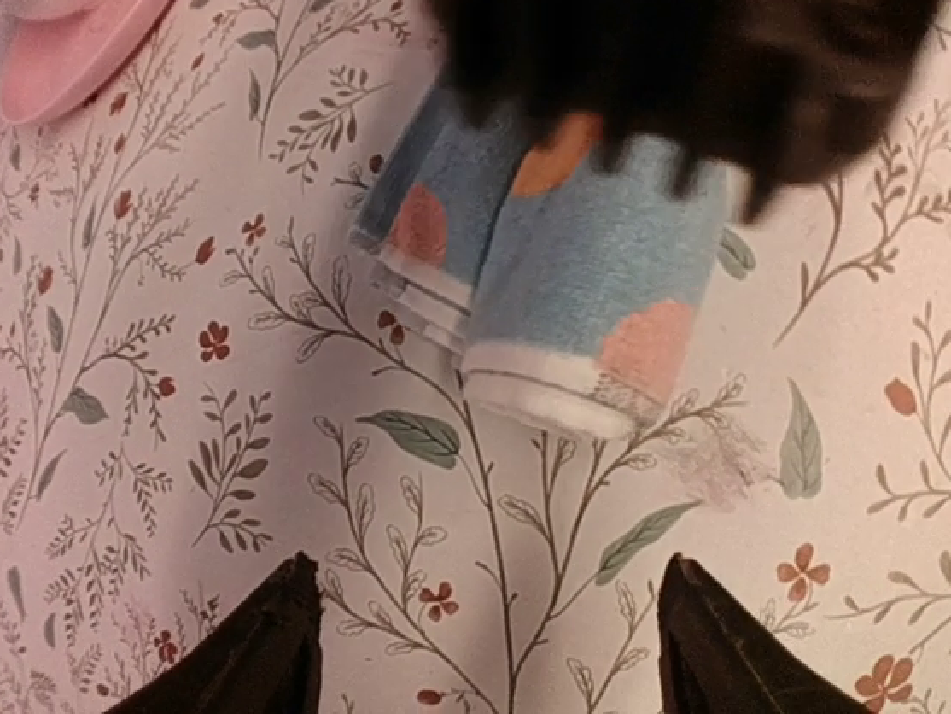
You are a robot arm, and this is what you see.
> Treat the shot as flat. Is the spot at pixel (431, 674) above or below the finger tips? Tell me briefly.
The spot at pixel (431, 674) appears below the finger tips in the shot.
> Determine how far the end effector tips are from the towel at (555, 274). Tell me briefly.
About 0.061 m.
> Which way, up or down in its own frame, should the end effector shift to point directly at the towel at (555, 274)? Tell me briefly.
Go up.
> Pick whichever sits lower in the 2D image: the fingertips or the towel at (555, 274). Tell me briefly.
In the 2D image, the fingertips appear lower than the towel at (555, 274).
